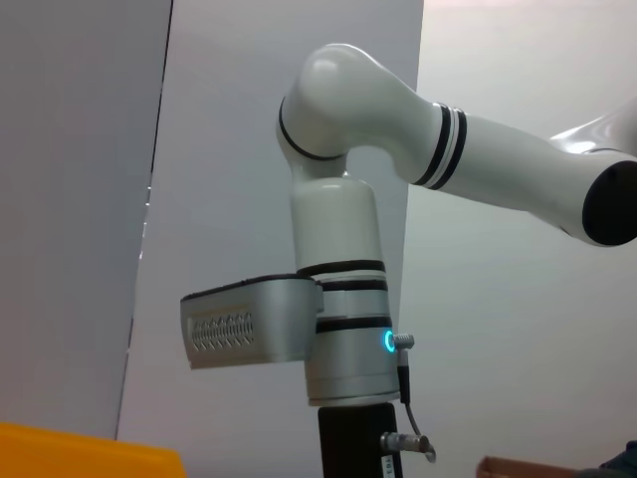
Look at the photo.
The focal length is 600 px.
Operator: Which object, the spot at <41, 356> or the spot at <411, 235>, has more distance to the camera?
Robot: spot at <411, 235>
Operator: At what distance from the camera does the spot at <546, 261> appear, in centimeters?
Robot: 235
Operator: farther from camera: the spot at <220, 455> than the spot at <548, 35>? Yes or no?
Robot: No.
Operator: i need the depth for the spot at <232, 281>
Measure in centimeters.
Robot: 92
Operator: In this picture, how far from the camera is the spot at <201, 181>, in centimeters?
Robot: 93
